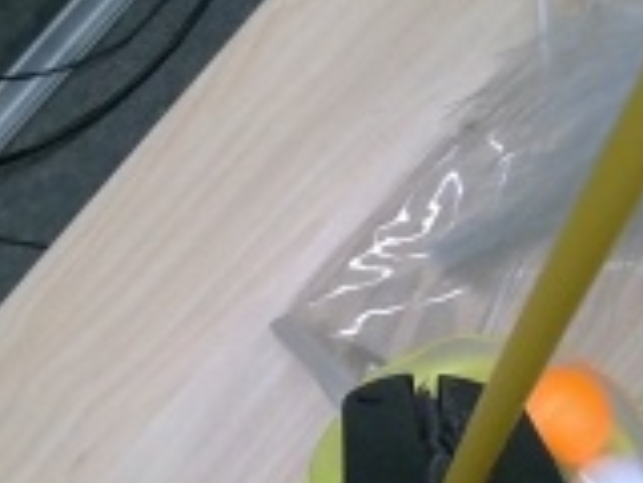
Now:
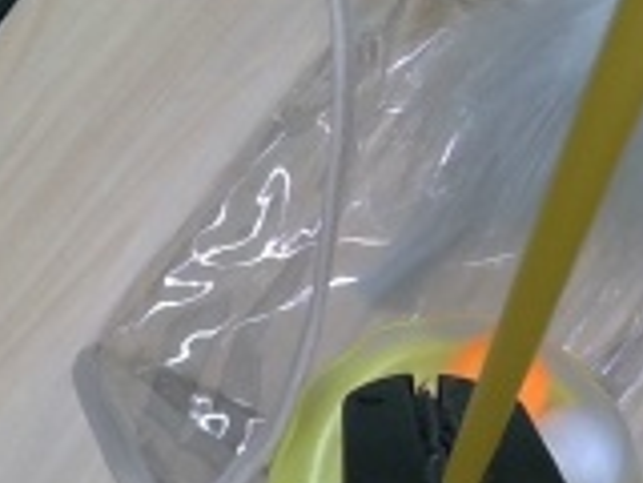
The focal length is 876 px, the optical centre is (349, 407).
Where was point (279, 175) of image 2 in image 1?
[452, 179]
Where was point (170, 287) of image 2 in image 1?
[353, 271]
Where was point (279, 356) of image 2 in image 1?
[442, 334]
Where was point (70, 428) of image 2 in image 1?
[259, 384]
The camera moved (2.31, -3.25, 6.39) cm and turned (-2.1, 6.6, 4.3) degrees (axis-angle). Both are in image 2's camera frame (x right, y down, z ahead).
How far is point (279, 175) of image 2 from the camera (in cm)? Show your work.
Same point in image 1: (452, 179)
Lens distortion: small
Corrected for the turn = (452, 179) rotated by (2.1, -6.6, -4.3) degrees = (333, 142)
Disparity in x = 333 - 279 = 54 px
Pixels from centre = 333 - 349 = -16 px
Depth = (focal length * move right - pixels from centre * move ahead) / disparity = (876 * 2.31 - (-16) * 6.39) / 54 = (2023.56 - (-102.24)) / 54 = 2125.8 / 54 = 39.4 cm
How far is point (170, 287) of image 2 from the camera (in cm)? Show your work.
Same point in image 1: (353, 271)
Lens distortion: small
Corrected for the turn = (353, 271) rotated by (2.1, -6.6, -4.3) degrees = (240, 241)
Disparity in x = 240 - 170 = 70 px
Pixels from centre = 240 - 349 = -109 px
Depth = (focal length * move right - pixels from centre * move ahead) / disparity = (876 * 2.31 - (-109) * 6.39) / 70 = (2023.56 - (-696.51)) / 70 = 2720.07 / 70 = 38.9 cm
